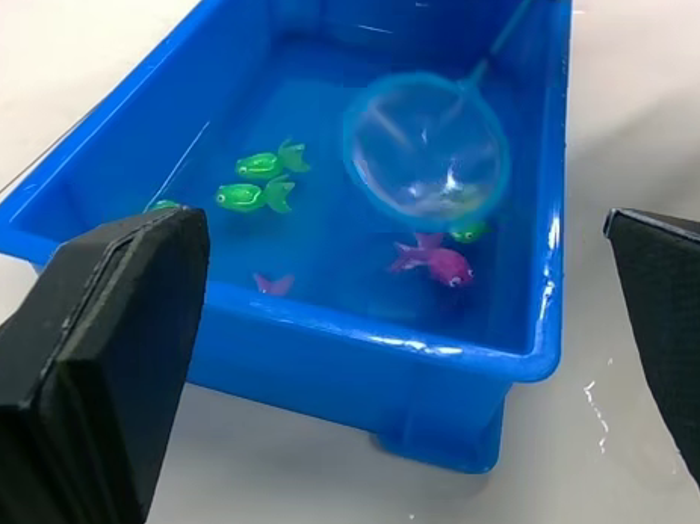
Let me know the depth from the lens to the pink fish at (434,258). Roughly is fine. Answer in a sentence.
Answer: Its depth is about 26 centimeters.
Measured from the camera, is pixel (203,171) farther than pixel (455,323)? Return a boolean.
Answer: true
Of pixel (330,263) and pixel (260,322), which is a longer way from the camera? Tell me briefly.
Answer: Pixel (330,263).
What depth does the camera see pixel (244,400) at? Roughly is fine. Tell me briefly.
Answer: 23 centimeters, roughly.
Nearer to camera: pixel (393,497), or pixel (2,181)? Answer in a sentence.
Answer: Pixel (393,497) sits closer.
